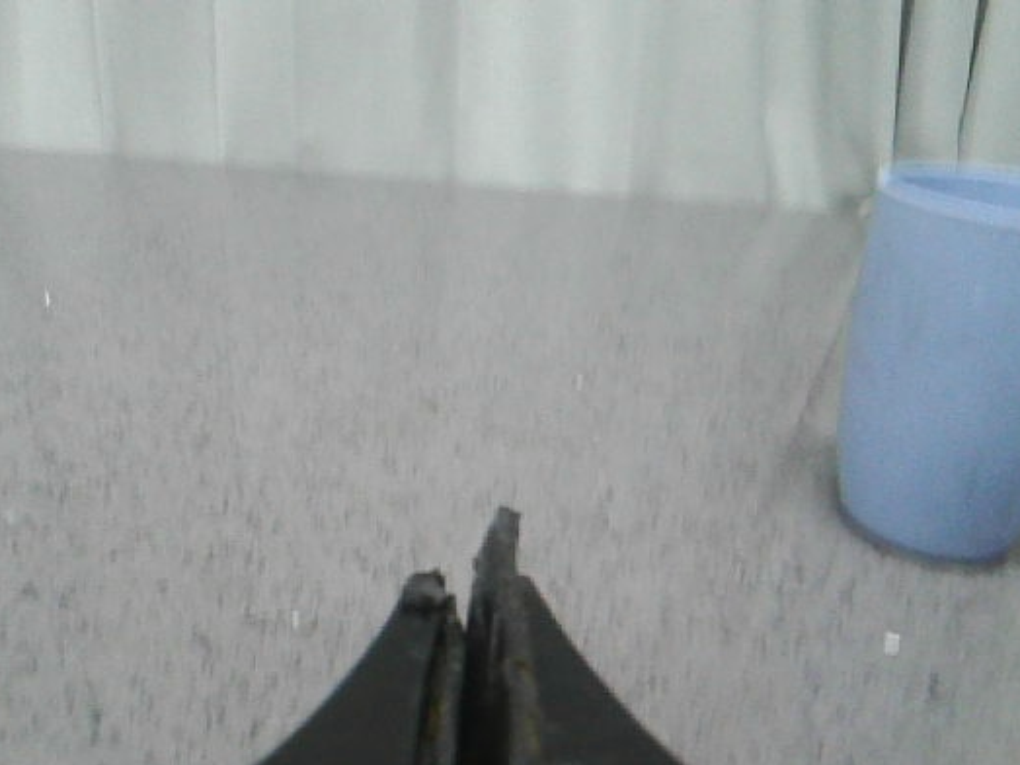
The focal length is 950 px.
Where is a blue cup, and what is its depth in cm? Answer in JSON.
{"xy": [974, 352], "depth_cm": 26.4}
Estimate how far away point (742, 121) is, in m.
0.747
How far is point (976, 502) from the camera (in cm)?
28.7
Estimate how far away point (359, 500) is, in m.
0.307
